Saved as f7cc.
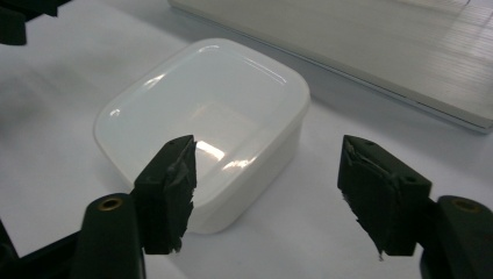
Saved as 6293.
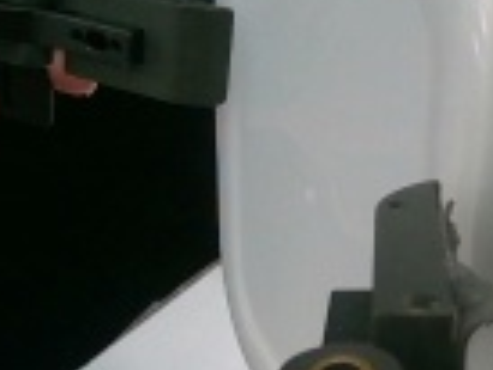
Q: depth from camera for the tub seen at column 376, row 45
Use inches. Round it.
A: 5 in
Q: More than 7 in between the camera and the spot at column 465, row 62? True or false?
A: false
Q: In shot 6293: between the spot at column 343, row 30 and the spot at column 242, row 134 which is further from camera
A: the spot at column 242, row 134
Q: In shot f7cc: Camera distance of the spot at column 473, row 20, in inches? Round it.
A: 10 in
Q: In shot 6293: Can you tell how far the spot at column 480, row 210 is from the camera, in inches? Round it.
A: 4 in
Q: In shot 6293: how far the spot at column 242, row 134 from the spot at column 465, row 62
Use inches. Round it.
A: 4 in
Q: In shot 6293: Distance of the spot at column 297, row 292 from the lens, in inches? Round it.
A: 8 in
